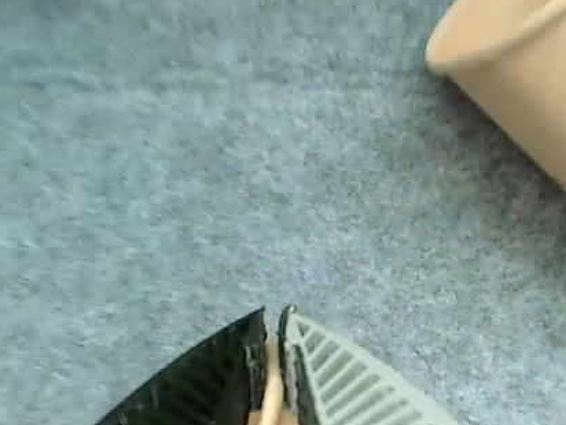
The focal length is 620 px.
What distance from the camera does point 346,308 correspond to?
0.210 meters

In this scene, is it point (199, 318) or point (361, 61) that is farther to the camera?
point (199, 318)

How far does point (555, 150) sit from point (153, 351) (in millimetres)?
153

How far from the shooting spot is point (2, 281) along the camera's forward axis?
224mm

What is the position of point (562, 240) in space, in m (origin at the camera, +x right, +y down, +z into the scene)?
(0.088, 0.009, 0.192)

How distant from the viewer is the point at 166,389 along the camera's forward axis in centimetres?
10.7

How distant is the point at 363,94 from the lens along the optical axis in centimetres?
18.6

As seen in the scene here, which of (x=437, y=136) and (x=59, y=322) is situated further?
(x=59, y=322)

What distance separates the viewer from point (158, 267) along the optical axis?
214mm

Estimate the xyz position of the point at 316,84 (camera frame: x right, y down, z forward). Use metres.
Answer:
(0.010, -0.038, 0.187)

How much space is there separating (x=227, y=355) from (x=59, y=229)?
0.116 metres

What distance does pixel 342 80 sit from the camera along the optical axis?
0.185 meters

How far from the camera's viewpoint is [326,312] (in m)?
0.211

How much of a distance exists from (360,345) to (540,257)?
66 millimetres

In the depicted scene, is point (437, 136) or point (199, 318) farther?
point (199, 318)

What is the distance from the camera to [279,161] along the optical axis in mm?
196

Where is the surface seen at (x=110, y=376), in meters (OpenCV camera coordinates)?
(-0.064, 0.061, 0.231)

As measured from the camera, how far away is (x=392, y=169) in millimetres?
192

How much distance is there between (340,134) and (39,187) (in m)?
0.102

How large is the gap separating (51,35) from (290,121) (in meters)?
0.077

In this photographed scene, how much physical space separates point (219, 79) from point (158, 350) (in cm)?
10.0
